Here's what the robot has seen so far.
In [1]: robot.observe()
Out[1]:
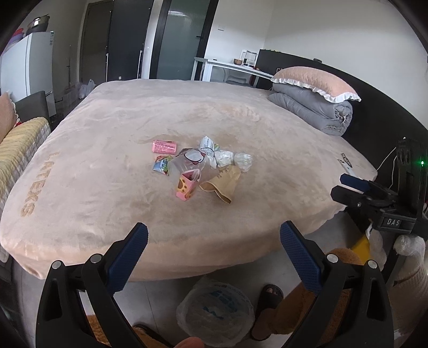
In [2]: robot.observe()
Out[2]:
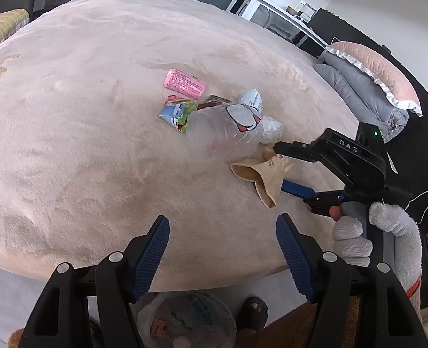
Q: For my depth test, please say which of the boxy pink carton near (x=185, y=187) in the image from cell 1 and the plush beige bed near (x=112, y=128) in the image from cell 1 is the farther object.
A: The plush beige bed.
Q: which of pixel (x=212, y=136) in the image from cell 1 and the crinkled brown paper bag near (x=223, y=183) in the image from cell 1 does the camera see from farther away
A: Pixel (x=212, y=136) in the image from cell 1.
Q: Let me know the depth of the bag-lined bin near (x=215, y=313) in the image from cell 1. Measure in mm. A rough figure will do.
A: 491 mm.
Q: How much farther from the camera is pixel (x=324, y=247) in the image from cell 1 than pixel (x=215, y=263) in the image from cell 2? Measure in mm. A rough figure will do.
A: 661 mm.
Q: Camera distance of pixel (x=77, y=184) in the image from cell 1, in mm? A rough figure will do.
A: 278 mm.
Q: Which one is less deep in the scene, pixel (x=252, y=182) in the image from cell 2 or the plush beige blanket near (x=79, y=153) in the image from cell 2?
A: The plush beige blanket near (x=79, y=153) in the image from cell 2.
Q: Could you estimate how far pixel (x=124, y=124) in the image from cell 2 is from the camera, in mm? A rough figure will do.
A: 218 mm.
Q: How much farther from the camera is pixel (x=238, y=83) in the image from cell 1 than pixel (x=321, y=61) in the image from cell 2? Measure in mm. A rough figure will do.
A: 623 mm.
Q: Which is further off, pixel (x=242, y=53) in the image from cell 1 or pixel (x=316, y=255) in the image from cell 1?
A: Pixel (x=242, y=53) in the image from cell 1.
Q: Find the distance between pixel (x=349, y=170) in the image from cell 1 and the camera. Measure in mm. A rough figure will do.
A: 638 mm.
